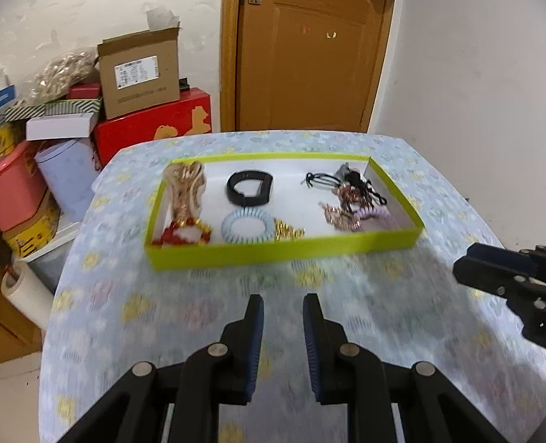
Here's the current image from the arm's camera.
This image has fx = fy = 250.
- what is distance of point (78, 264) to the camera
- 210 millimetres.
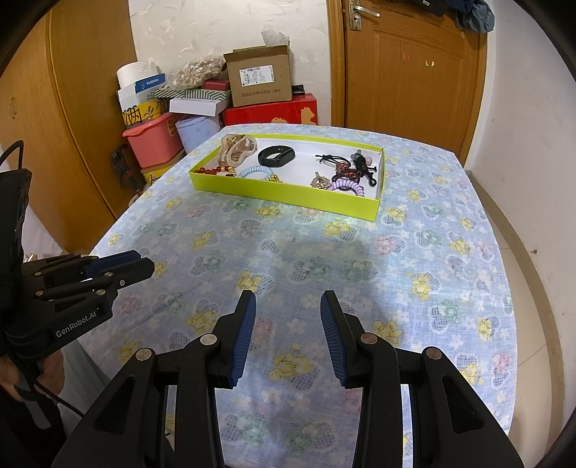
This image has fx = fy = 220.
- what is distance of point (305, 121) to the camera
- 839 millimetres.
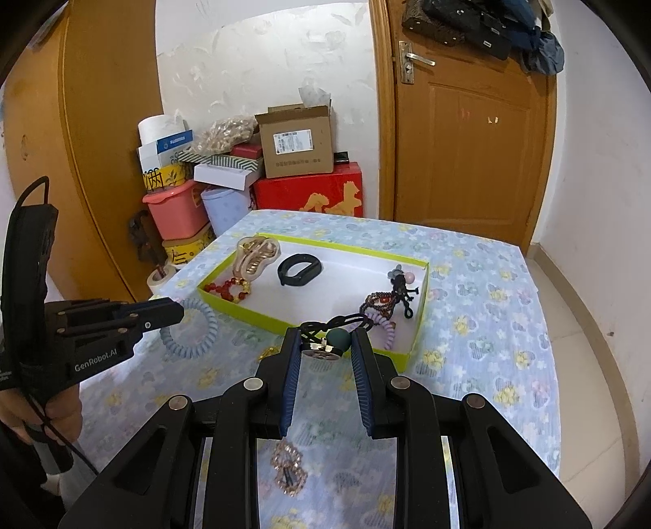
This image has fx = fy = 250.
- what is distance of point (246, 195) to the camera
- 841 millimetres.
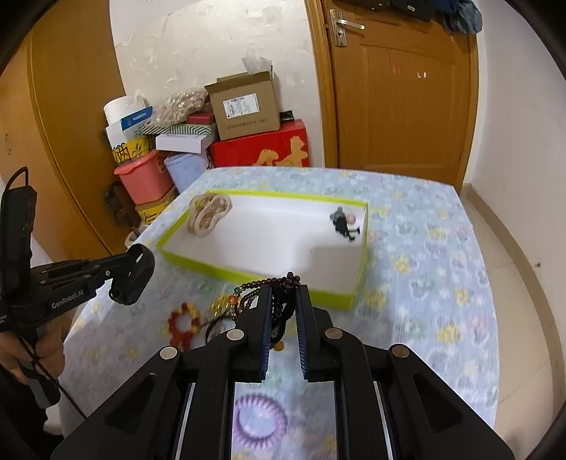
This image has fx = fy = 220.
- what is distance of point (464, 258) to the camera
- 221 millimetres.
